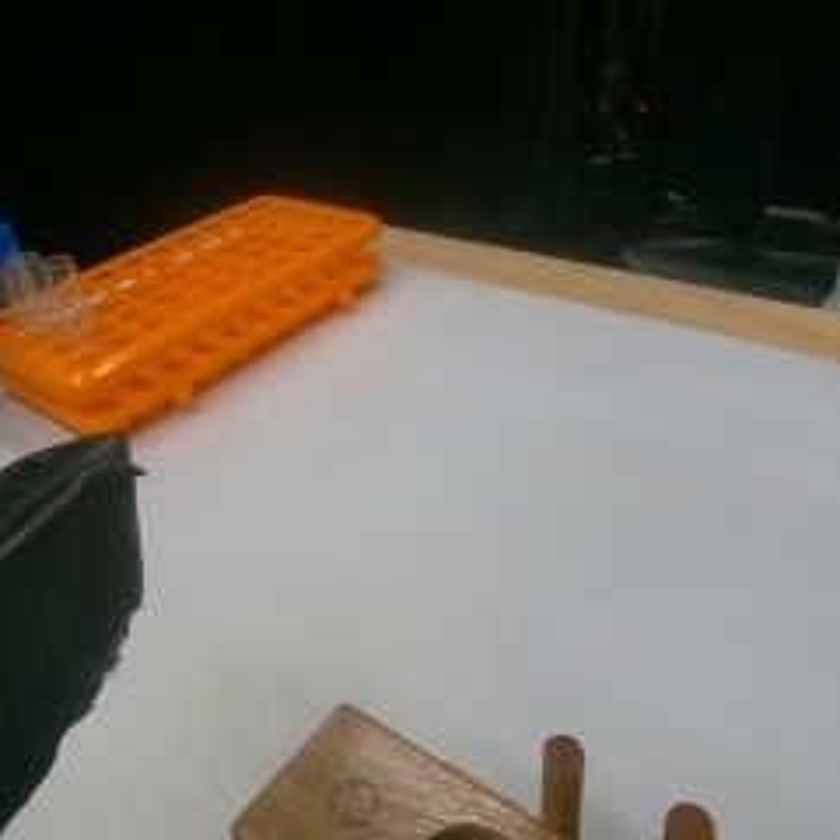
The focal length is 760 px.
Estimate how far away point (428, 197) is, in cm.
170.7
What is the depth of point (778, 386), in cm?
39.9
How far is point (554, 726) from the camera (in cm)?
25.3
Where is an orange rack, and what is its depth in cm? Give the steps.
Pixel: (187, 306)
Endpoints: (10, 393), (378, 230)
Span in pixels = sqrt((378 - 10)^2 + (393 - 230)^2) = 402 px
True span ≈ 24.5 cm
Depth = focal length * true span / span in pixels = 760 * 24.5 / 402 = 46.3 cm
